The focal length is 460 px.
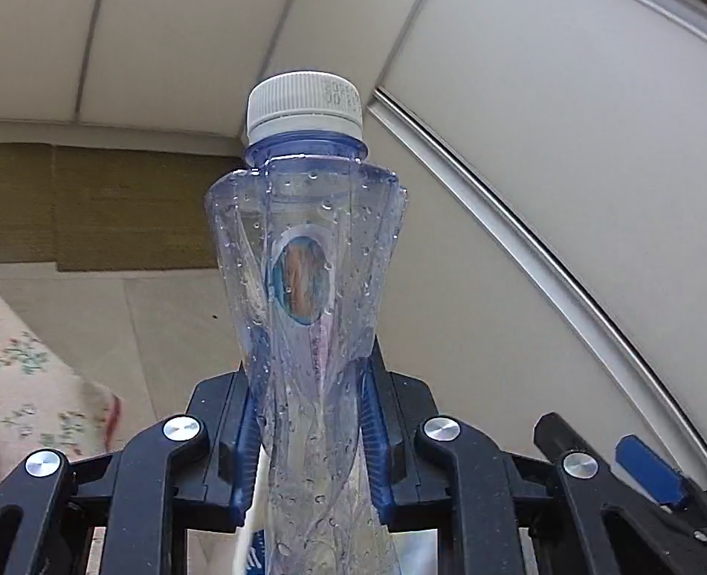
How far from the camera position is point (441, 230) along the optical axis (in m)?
0.598

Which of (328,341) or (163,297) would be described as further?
(163,297)

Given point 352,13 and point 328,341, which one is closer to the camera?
point 328,341

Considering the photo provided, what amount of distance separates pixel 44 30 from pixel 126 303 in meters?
0.551

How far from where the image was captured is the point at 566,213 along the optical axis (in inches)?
18.04

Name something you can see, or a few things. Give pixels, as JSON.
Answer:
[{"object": "crushed clear plastic bottle", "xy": [311, 339]}]

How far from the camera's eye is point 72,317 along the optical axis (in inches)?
24.07

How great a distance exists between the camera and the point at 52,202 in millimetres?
735

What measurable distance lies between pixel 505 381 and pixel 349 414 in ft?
1.594

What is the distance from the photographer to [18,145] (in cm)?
77.7

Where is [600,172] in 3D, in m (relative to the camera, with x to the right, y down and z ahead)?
(0.261, -0.112, 0.420)

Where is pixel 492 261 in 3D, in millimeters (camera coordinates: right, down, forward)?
(168, -29, 537)

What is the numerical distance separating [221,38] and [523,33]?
0.653 meters

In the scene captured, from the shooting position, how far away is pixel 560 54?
429mm

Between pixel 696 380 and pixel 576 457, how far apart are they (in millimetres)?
413

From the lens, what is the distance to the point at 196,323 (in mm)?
728

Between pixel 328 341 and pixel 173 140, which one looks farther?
pixel 173 140

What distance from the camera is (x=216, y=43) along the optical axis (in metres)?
0.838
